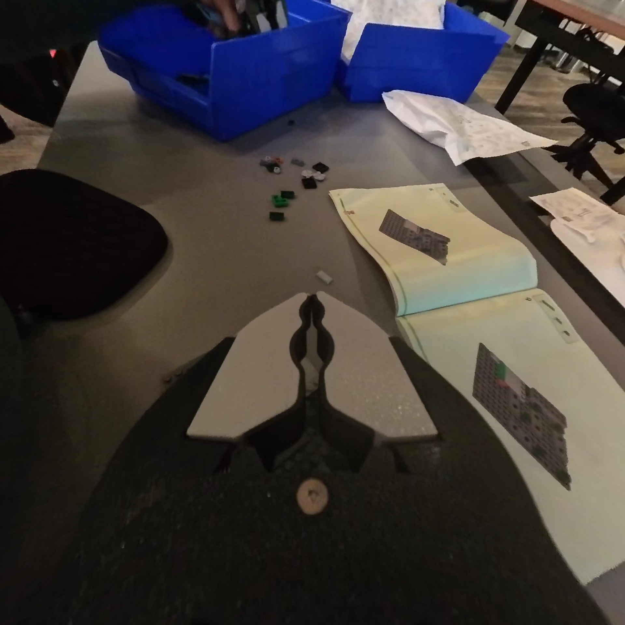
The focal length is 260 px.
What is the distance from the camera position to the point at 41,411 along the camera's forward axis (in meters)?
0.17

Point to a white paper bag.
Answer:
[466,131]

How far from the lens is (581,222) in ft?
1.15

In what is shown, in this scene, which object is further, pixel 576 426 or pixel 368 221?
pixel 368 221

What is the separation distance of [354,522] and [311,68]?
540mm

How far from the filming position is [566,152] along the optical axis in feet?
5.60

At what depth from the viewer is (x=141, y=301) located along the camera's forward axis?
22.1 cm

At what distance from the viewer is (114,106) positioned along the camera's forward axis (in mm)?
369

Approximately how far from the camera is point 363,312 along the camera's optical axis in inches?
9.61

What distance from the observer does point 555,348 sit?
0.25 m

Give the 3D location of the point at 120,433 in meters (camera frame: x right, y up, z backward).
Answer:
(-0.125, -0.079, -0.171)

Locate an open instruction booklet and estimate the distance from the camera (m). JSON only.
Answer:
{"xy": [439, 257], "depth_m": 0.263}

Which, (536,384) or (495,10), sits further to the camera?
(495,10)

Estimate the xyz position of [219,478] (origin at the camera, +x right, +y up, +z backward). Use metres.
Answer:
(-0.018, -0.033, -0.052)

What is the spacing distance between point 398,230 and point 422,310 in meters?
0.10

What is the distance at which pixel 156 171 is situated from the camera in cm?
31.0

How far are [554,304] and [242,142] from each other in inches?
16.78

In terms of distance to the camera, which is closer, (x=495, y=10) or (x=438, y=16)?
(x=438, y=16)

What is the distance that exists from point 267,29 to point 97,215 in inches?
12.86

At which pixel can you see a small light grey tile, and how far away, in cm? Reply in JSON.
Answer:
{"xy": [324, 276], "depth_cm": 25.7}
